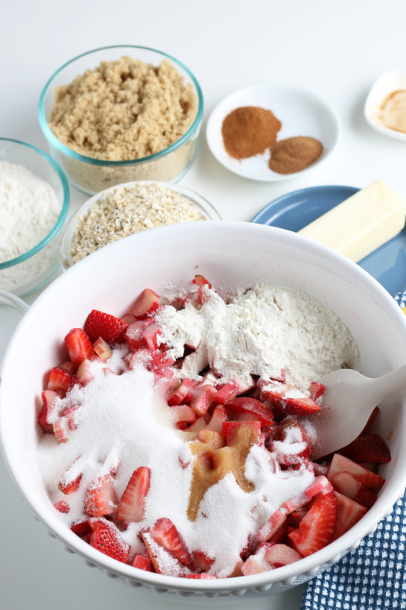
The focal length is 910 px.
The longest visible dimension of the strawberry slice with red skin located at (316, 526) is 4 centimetres.
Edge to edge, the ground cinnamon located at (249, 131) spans 5 centimetres.
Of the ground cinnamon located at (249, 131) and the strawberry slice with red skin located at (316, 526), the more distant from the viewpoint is the ground cinnamon.
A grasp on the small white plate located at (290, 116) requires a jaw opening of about 11 centimetres.
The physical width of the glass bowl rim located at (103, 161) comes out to 13 centimetres.
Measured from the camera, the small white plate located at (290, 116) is 77 centimetres away.
